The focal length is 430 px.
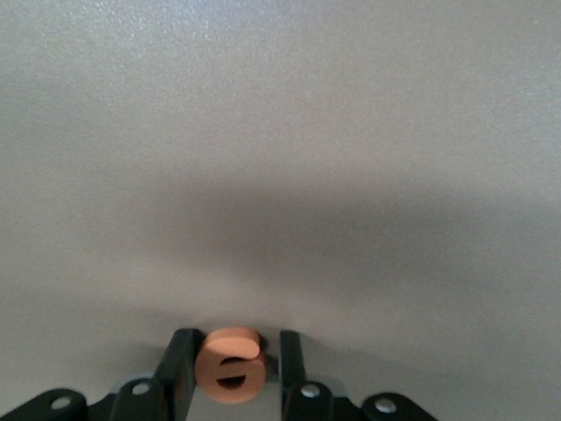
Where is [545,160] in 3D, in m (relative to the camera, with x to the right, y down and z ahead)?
(0.090, -0.017, 0.148)

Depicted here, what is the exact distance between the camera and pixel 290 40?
0.138m

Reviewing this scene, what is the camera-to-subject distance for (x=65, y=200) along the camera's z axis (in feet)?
0.482

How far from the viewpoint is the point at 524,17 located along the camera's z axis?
0.455 ft

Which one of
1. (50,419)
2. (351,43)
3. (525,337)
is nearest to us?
(50,419)

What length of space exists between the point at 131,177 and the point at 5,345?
81 mm

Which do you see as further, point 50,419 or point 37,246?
point 37,246

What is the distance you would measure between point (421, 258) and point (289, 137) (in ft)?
0.206

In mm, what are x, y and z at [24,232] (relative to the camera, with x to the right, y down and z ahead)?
(-90, 8, 149)

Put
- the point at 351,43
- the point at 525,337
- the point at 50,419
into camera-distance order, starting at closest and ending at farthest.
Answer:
the point at 50,419 → the point at 351,43 → the point at 525,337

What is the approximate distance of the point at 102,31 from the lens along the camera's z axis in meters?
0.136

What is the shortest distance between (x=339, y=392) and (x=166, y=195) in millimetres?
93

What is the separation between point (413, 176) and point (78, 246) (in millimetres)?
119

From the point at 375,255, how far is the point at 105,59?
4.42 inches

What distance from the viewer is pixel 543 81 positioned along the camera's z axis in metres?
0.143

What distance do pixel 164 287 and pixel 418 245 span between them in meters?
0.091

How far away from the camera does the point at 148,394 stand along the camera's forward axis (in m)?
0.116

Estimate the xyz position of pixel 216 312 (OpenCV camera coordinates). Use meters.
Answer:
(-0.023, 0.037, 0.156)

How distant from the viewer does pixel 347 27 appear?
13.8 centimetres

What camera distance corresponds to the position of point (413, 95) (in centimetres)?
14.3

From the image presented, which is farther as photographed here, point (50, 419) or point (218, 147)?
point (218, 147)

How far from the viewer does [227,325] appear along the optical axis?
0.514 feet

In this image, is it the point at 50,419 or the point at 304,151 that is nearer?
the point at 50,419
